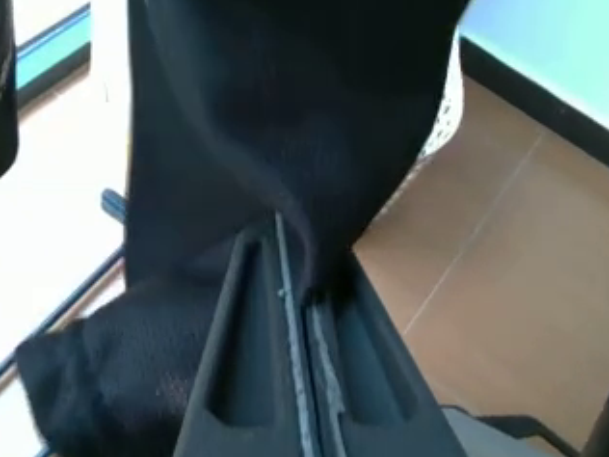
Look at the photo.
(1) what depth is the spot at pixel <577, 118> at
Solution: 172.2 centimeters
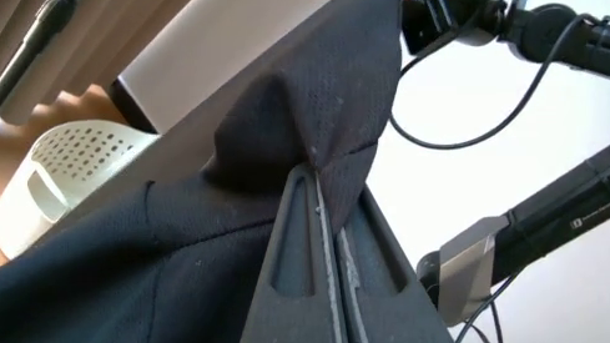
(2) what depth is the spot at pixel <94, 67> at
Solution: 144.6 centimeters
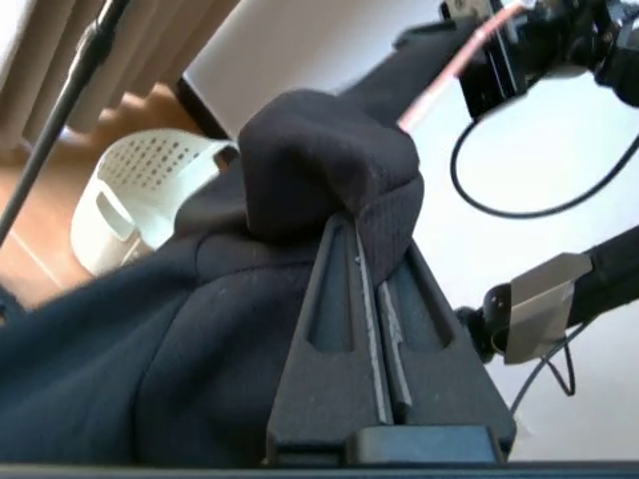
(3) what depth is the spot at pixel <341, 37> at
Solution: 144.1 centimeters
